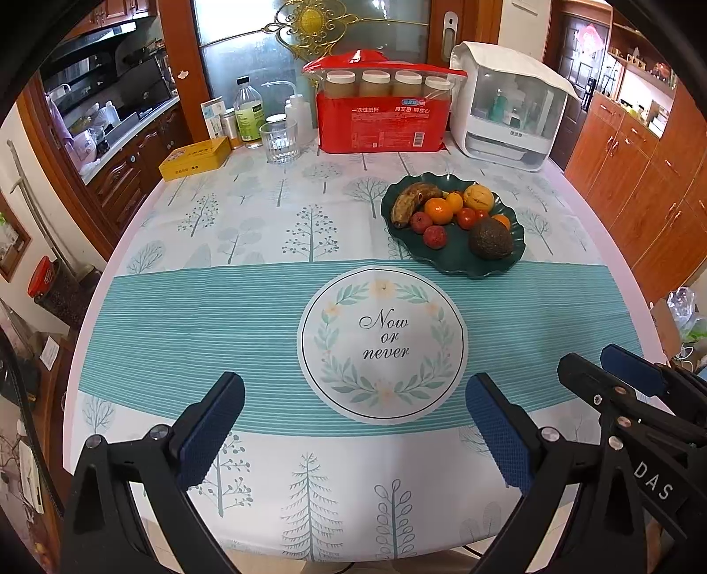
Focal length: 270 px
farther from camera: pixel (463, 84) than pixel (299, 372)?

Yes.

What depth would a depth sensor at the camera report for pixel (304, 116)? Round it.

53 centimeters.

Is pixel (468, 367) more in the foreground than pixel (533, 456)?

No.

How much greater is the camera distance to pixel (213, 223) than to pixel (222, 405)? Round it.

34 centimeters.

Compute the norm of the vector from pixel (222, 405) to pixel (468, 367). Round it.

28 centimeters.

